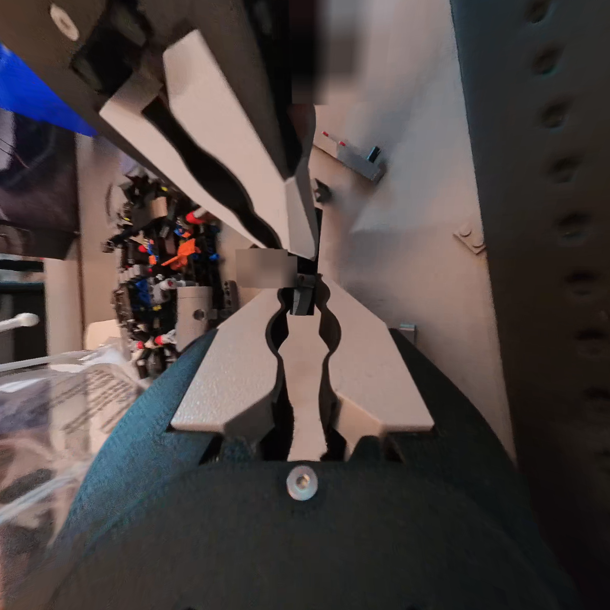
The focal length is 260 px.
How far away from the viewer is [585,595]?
0.321 ft

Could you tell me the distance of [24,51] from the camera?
2.93 inches

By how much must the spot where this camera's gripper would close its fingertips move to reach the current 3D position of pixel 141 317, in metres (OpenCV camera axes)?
(-0.123, 0.025, 0.041)

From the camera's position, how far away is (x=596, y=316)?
9.3cm

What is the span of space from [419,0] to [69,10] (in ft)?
0.576

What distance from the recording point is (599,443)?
0.093m

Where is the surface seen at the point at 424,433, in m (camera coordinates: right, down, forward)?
(0.029, 0.031, 0.062)

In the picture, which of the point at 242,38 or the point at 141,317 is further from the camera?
the point at 141,317

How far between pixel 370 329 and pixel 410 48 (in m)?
0.166

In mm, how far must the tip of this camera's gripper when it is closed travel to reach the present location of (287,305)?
30

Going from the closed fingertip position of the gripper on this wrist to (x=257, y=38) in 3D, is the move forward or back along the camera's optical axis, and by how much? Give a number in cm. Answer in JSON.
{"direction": "back", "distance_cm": 9.7}

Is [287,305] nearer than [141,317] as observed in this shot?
Yes

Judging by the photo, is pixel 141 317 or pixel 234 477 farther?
pixel 141 317

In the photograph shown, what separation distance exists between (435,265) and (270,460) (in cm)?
17.1

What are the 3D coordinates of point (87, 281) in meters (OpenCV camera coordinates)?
(-0.324, -0.034, 0.381)

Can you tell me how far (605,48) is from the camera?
0.091m

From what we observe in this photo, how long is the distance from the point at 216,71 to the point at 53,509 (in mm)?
200

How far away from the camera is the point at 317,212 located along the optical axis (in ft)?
0.493

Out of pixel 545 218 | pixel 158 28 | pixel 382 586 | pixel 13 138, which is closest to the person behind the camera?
pixel 382 586

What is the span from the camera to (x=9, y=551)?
0.121 metres

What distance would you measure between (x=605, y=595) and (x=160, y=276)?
0.275 m

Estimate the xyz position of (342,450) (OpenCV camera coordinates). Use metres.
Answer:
(0.025, 0.095, 0.167)

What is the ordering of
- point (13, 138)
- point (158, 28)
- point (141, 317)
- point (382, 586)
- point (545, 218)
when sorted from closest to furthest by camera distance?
point (382, 586) < point (158, 28) < point (545, 218) < point (141, 317) < point (13, 138)

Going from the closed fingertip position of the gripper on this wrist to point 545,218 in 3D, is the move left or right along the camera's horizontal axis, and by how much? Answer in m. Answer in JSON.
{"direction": "right", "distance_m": 0.094}

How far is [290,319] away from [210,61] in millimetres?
147

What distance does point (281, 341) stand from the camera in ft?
0.358

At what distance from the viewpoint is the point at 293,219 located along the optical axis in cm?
10.7
